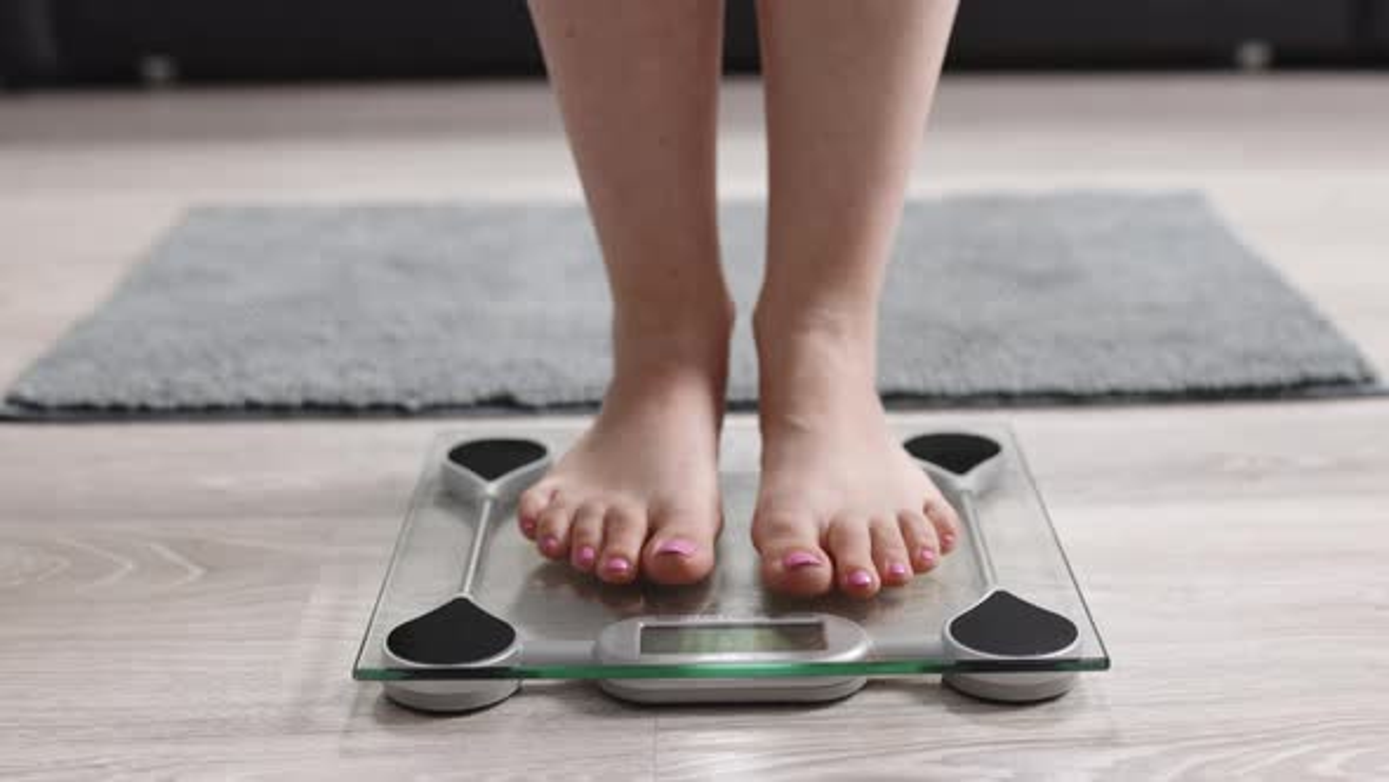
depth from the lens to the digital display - 110.6 centimeters.
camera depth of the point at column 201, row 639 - 115.7 centimeters.
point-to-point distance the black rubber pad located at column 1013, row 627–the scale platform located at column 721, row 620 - 12.3 centimeters.
